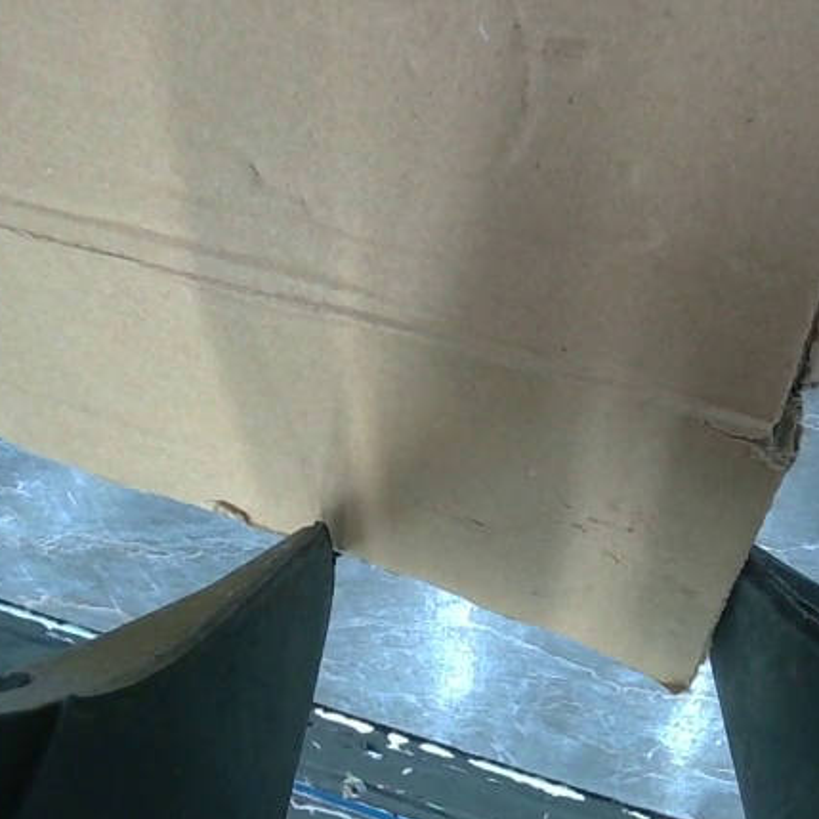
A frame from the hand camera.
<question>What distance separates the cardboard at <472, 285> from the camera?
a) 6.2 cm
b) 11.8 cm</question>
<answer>b) 11.8 cm</answer>
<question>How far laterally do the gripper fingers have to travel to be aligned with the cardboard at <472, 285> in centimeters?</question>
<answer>Left by 0.6 cm.</answer>
